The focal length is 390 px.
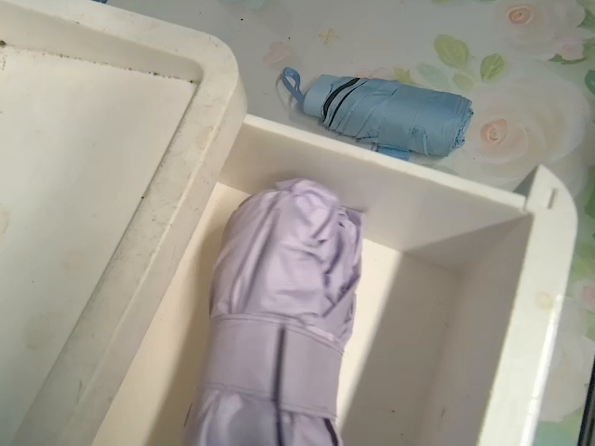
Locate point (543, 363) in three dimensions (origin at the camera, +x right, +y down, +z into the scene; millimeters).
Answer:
(79, 44, 147)

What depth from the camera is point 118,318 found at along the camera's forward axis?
0.121m

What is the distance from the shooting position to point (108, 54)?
0.171 meters

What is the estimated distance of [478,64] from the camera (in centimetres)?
48.0

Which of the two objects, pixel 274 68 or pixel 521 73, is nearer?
pixel 521 73

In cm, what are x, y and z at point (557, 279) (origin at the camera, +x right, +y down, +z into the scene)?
(8.8, 1.9, 15.7)

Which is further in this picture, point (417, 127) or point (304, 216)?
point (417, 127)

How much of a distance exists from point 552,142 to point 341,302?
36.3 centimetres

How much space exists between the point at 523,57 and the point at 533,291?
402mm

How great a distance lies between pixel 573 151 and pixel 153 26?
41.2 cm

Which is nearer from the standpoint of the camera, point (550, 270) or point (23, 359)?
point (23, 359)

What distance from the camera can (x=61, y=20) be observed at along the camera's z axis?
0.164 m

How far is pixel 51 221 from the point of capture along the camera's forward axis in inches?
5.73

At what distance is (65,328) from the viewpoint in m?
0.127

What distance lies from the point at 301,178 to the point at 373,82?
0.953 feet

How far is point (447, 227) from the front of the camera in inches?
7.16

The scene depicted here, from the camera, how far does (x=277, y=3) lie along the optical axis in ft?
1.836

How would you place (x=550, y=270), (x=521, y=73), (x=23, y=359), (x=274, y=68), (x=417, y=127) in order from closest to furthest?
(x=23, y=359) < (x=550, y=270) < (x=417, y=127) < (x=521, y=73) < (x=274, y=68)

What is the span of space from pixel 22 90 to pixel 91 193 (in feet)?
0.267

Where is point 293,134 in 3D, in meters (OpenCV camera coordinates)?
(-0.004, -0.034, 0.166)

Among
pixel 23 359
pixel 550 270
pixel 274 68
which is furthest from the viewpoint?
pixel 274 68

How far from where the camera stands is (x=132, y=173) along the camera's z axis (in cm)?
15.1
